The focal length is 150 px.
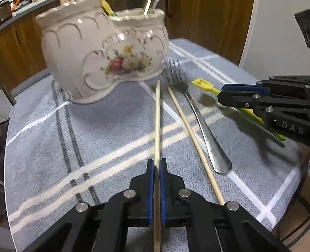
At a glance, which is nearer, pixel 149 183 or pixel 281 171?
pixel 149 183

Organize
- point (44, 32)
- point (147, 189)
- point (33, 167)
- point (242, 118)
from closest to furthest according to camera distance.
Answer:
point (147, 189)
point (44, 32)
point (33, 167)
point (242, 118)

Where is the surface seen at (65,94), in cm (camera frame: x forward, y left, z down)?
(20.9, 14.1, -5.0)

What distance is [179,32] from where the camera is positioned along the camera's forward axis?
556 mm

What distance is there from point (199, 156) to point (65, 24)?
189mm

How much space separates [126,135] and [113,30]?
0.405ft

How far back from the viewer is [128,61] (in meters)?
0.181

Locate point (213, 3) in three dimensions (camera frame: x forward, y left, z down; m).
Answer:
(0.346, -0.190, -0.397)

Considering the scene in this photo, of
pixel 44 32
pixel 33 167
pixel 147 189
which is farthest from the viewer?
pixel 33 167

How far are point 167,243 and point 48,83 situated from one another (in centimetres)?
30.5

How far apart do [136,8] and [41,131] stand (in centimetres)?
86.0

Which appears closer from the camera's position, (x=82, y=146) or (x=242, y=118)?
(x=82, y=146)

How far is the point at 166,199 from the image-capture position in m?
0.074

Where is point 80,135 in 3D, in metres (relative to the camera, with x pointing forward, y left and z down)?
(0.159, 0.085, 0.011)

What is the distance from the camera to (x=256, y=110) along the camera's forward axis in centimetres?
12.2

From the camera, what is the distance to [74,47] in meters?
0.125

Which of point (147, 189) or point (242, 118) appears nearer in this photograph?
point (147, 189)

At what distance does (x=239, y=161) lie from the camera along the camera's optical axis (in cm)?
13.5

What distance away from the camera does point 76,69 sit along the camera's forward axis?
0.143 meters

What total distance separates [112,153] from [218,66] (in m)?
0.237

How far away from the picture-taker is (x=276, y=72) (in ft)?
0.780

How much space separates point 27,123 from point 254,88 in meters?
0.309

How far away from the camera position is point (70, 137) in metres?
0.158
